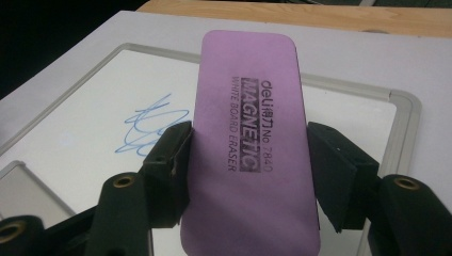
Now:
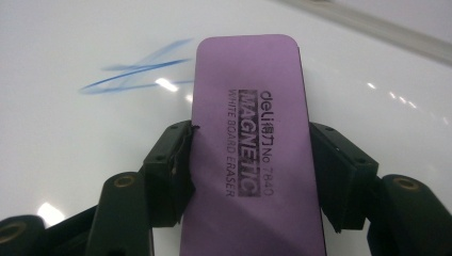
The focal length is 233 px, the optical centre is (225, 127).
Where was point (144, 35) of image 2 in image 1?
[153, 94]
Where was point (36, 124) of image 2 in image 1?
[103, 139]
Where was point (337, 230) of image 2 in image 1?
on the gripper
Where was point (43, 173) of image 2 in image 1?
[104, 158]
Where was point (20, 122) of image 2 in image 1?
[97, 139]
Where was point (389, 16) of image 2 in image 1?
hidden
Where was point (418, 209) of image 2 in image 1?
on the gripper
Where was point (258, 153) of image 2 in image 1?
moved
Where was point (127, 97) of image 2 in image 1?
[142, 123]
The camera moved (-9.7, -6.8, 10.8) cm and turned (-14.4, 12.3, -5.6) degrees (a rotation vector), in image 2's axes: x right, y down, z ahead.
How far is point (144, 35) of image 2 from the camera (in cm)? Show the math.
In image 1: (153, 94)
Lens distortion: small
Corrected for the turn = (153, 94) rotated by (14.4, -12.3, 5.6) degrees = (92, 12)
Disparity in x = 92 - 144 = -52 px
Pixels from centre = 92 - 225 = -133 px
Depth = (focal length × move right - pixels from centre × move ahead) / disparity = (233 × (-9.7) - (-133) × 10.8) / (-52) = (-2260.1 - (-1436.4)) / (-52) = -823.7 / (-52) = 15.8 cm
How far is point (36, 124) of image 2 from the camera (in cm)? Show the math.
In image 1: (103, 139)
Lens distortion: small
Corrected for the turn = (103, 139) rotated by (14.4, -12.3, 5.6) degrees = (27, 60)
Disparity in y = 60 - 124 = -64 px
Pixels from centre = 60 - 127 = -67 px
Depth = (focal length × move down - pixels from centre × move ahead) / disparity = (233 × (-6.8) - (-67) × 10.8) / (-64) = (-1584.4 - (-723.6)) / (-64) = -860.8 / (-64) = 13.4 cm
